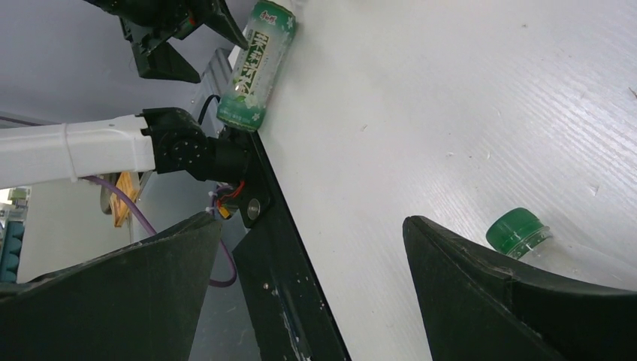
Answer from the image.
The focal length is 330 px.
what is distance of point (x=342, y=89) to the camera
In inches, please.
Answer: about 15.1 in
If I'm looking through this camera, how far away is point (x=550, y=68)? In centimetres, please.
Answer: about 23.4 cm
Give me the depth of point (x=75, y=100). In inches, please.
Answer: about 24.3 in
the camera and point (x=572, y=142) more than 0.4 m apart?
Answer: no
